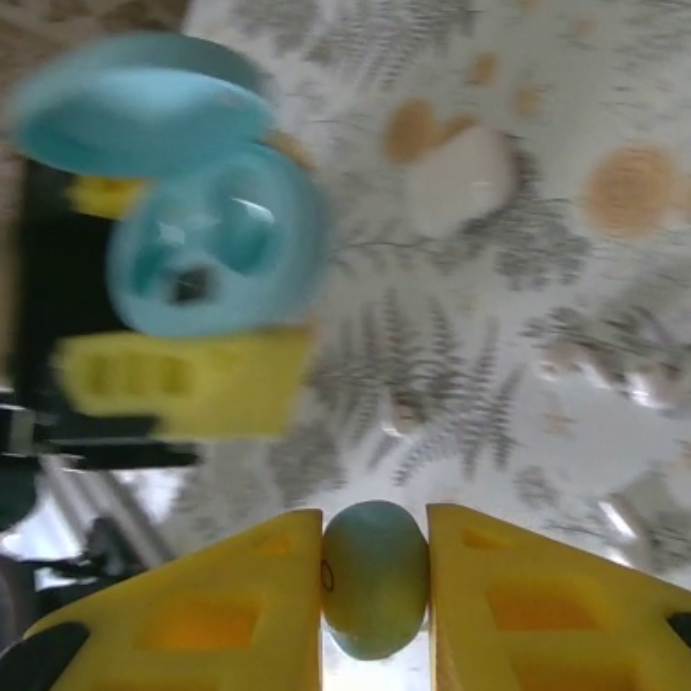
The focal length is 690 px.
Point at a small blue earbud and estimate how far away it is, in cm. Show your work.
Pixel: (374, 576)
Edge pixels: (374, 500), (374, 659)
Apparent size = 659 − 500 = 159 px
True size ≈ 1.9 cm
Distance = focal length × true size / apparent size = 690 × 1.9 / 159 = 8.2 cm
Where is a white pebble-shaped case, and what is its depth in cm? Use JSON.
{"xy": [459, 176], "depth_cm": 33.9}
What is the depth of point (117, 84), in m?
0.129
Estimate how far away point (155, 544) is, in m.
0.516
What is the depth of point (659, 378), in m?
0.254
